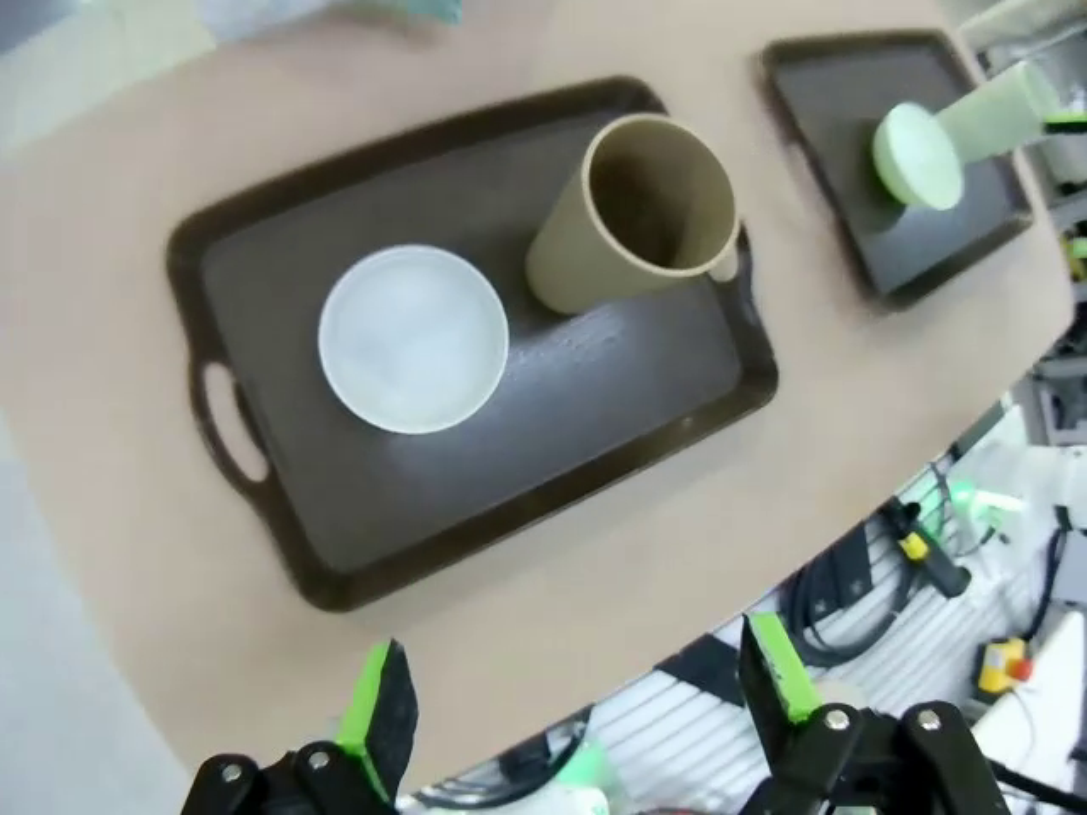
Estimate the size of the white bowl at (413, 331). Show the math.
Physical size ≈ 12.4 cm
Edge pixels: (318, 339), (506, 339)
Apparent size = 506 - 318 = 188 px
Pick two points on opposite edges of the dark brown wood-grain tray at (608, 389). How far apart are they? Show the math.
Physical size ≈ 29.7 cm
Edge pixels: (382, 141), (556, 510)
Apparent size = √((556 - 382)² + (510 - 141)²) = 408 px
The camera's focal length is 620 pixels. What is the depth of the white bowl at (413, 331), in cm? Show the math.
Depth = focal length · physical size / apparent size = 620 · 12.4 / 188 = 40.9 cm
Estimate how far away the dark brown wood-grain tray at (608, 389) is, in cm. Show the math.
Depth = focal length · physical size / apparent size = 620 · 29.7 / 408 = 45.1 cm
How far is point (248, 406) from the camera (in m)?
0.38
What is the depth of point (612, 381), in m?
0.47
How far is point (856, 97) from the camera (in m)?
0.54
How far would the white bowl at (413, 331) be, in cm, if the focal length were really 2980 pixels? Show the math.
Depth = focal length · physical size / apparent size = 2980 · 12.4 / 188 = 196.6 cm
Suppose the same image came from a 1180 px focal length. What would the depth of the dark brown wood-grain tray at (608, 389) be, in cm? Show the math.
Depth = focal length · physical size / apparent size = 1180 · 29.7 / 408 = 85.9 cm
